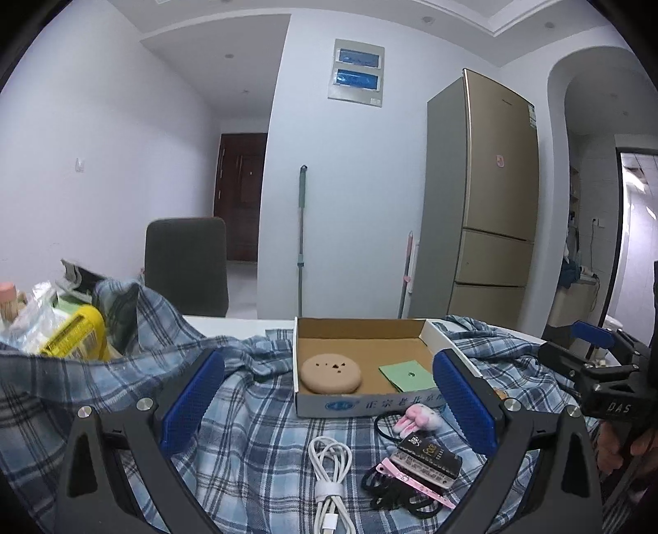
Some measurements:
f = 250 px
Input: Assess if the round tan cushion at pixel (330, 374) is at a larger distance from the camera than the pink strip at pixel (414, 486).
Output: Yes.
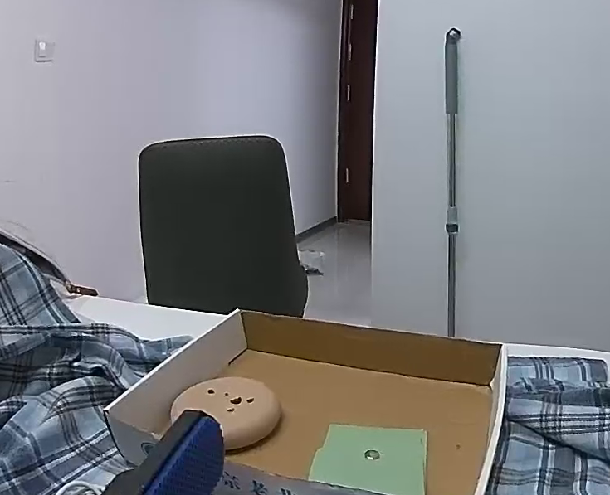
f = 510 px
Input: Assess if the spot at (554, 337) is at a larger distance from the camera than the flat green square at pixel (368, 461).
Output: Yes.
